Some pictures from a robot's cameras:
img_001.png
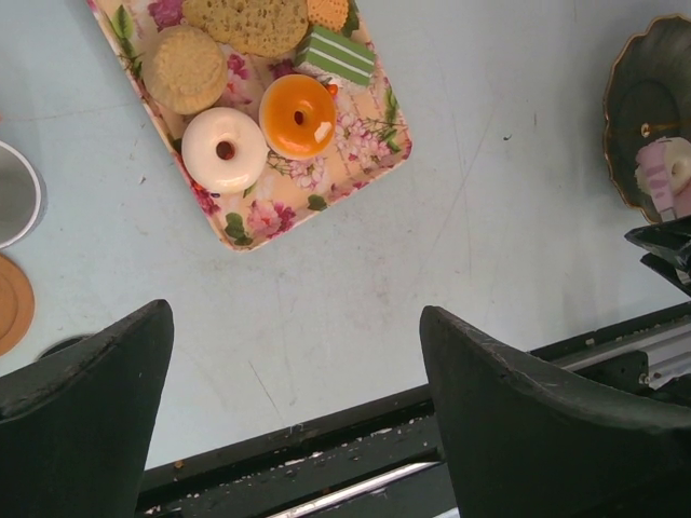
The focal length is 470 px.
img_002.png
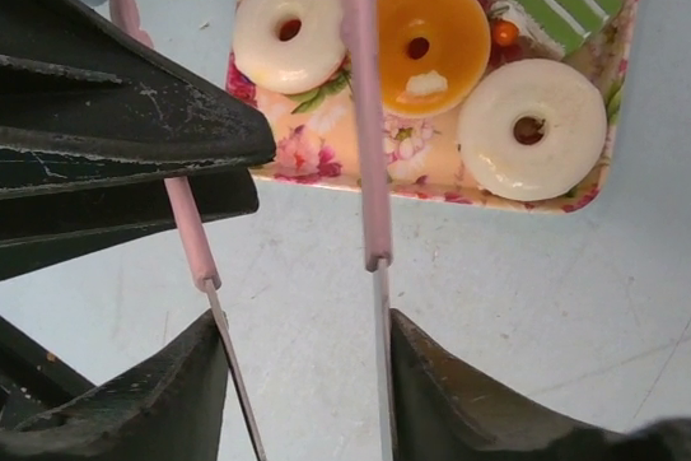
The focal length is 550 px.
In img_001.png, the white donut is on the left.
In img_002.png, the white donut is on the right.
